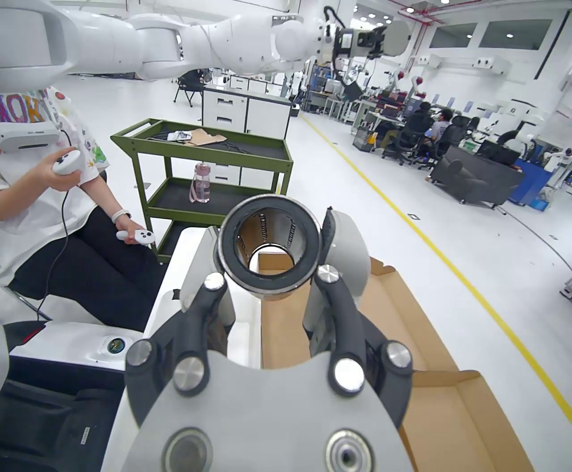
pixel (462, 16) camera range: 450 cm
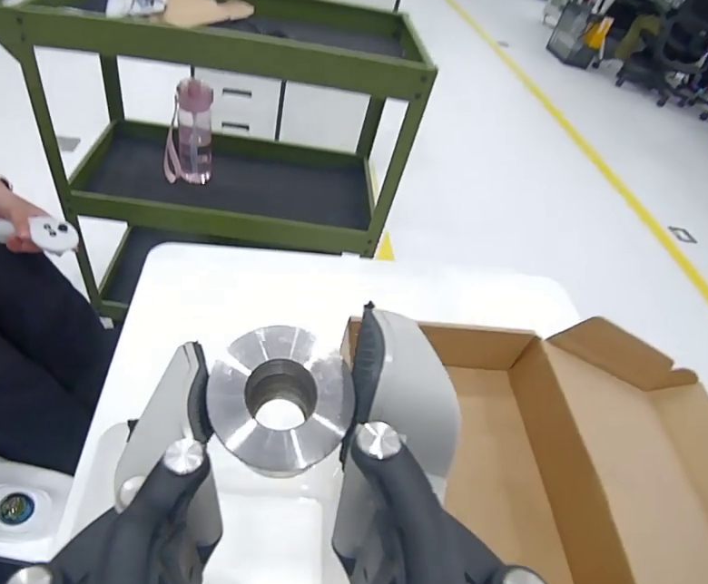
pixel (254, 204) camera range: 97 cm
